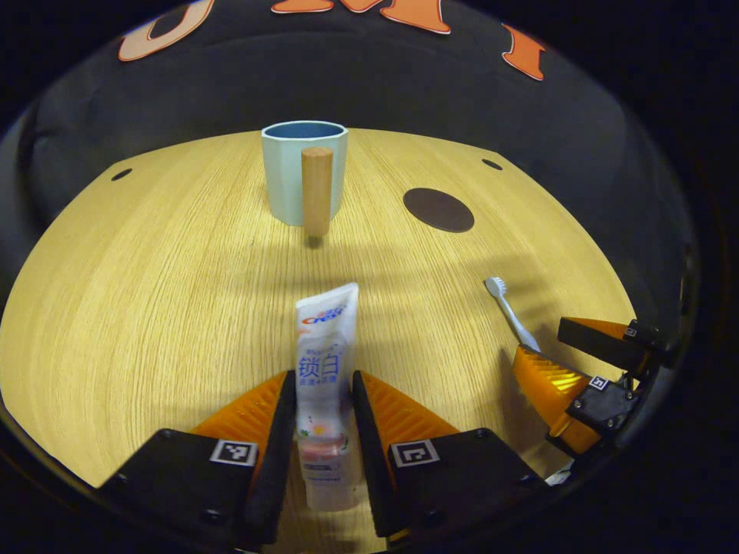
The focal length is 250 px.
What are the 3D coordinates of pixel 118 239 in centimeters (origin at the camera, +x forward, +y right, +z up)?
(17.9, -30.0, 5.7)

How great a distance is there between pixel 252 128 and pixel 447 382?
0.661 m

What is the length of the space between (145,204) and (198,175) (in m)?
0.097

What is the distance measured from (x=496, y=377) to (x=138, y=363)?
0.288 metres

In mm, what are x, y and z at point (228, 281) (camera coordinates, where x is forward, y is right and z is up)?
(177, -115, -3)

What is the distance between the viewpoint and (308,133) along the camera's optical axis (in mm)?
210

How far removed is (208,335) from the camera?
0.475 feet

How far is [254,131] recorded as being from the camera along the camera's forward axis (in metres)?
0.435

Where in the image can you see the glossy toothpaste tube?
[326,346]

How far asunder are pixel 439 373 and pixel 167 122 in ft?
2.482

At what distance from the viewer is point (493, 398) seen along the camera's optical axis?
157 mm

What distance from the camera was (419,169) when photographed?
372 millimetres

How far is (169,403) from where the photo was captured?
0.106 meters

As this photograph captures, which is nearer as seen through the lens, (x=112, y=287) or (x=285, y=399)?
(x=285, y=399)

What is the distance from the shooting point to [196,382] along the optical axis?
123mm

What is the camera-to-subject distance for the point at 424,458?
0.058m

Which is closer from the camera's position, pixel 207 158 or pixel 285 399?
pixel 285 399

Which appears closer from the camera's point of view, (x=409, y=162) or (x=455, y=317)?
(x=455, y=317)
